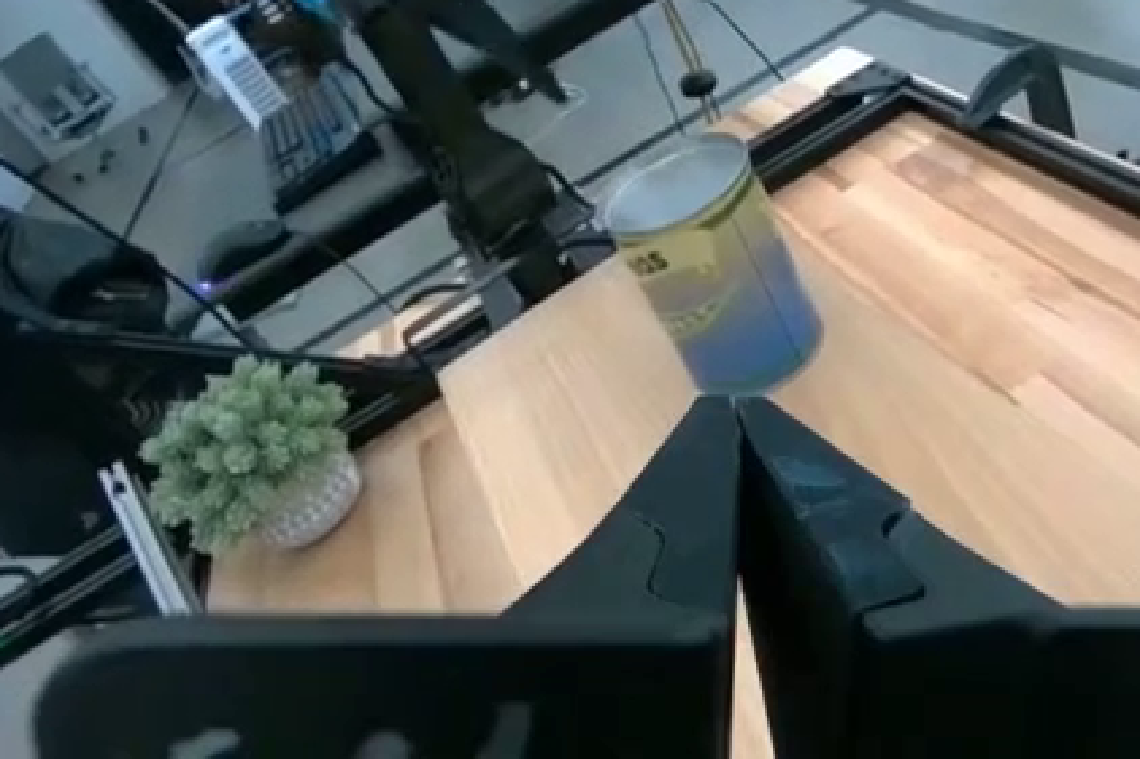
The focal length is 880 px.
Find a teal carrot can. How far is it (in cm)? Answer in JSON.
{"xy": [692, 222], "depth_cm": 33.9}
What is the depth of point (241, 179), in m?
3.710
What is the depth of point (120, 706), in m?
0.036
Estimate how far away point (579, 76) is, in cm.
349.4
